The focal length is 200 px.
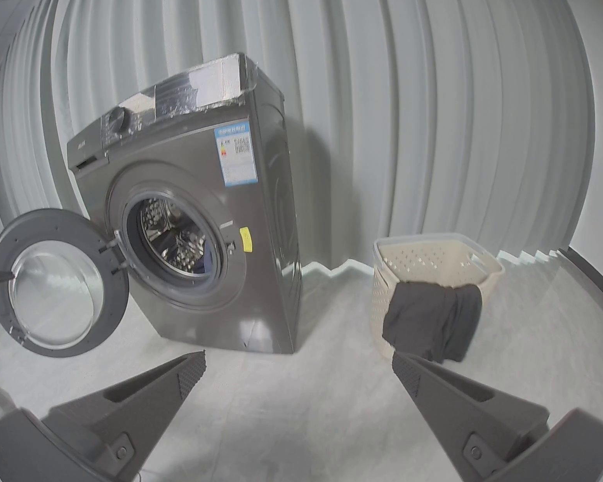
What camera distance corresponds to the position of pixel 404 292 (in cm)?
42.9

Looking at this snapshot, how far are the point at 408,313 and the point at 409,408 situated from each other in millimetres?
335

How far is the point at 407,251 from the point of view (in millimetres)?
665

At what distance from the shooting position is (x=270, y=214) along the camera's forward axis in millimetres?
413

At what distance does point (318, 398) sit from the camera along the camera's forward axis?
0.515 meters

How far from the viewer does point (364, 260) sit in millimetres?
1061

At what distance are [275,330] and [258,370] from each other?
198 millimetres

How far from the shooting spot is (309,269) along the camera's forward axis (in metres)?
1.087

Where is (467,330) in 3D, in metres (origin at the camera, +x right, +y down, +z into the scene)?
(0.489, 0.254, 0.455)

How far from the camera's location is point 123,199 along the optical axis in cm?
41.3

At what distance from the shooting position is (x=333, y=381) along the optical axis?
1.851 feet

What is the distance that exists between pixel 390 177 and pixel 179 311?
964 millimetres

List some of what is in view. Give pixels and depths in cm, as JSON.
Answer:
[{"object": "pleated light curtain", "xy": [426, 110], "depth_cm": 67.1}]

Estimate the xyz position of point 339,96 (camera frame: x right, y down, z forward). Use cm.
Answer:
(15.6, -57.6, 70.2)

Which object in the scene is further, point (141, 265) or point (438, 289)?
point (141, 265)

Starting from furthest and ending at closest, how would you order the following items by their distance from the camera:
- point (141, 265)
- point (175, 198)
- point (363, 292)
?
point (363, 292), point (141, 265), point (175, 198)

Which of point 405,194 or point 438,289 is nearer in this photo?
point 438,289

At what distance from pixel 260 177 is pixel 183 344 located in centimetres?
77.0
